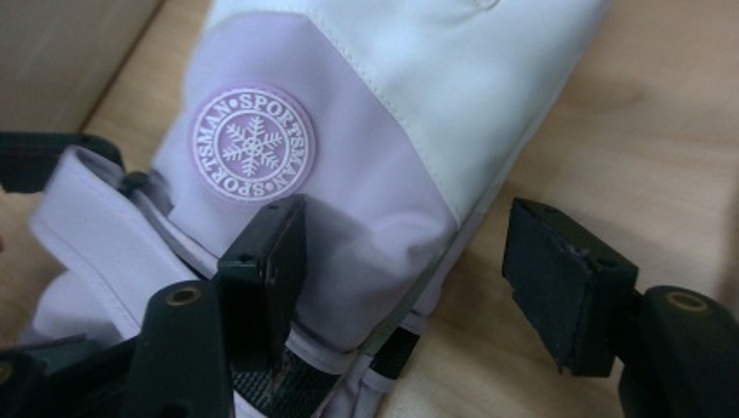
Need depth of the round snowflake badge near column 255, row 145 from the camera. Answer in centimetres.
roughly 9.6 centimetres
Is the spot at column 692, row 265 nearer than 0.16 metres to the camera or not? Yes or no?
yes
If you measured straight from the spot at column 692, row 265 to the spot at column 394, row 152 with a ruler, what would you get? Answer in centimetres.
roughly 9.5 centimetres
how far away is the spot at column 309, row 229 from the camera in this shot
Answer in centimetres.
roughly 9.7 centimetres
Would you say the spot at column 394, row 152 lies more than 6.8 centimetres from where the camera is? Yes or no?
yes
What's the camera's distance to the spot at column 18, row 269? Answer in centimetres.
roughly 20.9 centimetres
